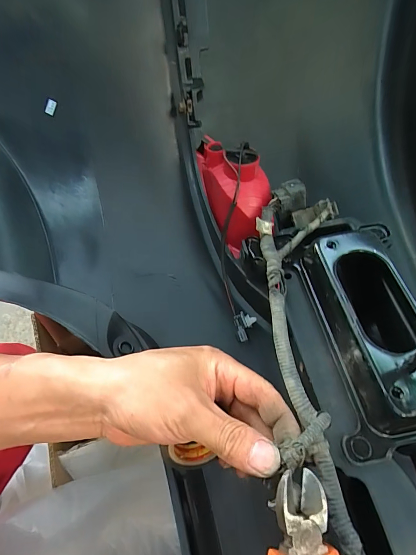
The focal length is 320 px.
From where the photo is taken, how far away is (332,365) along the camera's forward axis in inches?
11.08

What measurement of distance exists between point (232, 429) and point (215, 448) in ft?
0.053

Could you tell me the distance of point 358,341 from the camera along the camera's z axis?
0.260 metres

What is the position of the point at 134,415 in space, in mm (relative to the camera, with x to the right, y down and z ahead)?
(-47, 88, 206)

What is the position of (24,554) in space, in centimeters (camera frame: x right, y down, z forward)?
(-19.7, 29.8, 34.6)

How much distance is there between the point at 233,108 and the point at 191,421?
16.77 inches

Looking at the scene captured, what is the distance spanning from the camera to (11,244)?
38.7 centimetres

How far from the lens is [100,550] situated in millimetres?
355

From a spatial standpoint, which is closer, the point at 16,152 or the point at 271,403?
the point at 271,403

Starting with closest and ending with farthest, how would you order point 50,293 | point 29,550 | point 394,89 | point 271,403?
1. point 271,403
2. point 50,293
3. point 29,550
4. point 394,89

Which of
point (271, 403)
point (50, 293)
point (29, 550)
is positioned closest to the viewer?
point (271, 403)

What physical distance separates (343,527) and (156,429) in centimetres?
14.0

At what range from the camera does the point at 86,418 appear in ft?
0.759

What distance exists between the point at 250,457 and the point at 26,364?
0.187m

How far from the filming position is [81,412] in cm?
23.0

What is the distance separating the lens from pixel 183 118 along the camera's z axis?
0.395m

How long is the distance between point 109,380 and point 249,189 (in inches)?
9.90

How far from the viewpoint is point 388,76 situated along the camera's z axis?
0.389 metres

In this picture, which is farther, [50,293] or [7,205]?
[7,205]

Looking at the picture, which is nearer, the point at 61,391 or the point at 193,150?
the point at 61,391

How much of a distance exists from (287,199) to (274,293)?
11.5cm

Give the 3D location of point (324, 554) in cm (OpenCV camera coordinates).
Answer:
(6.2, 14.7, 17.1)

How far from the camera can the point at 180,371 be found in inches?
8.73
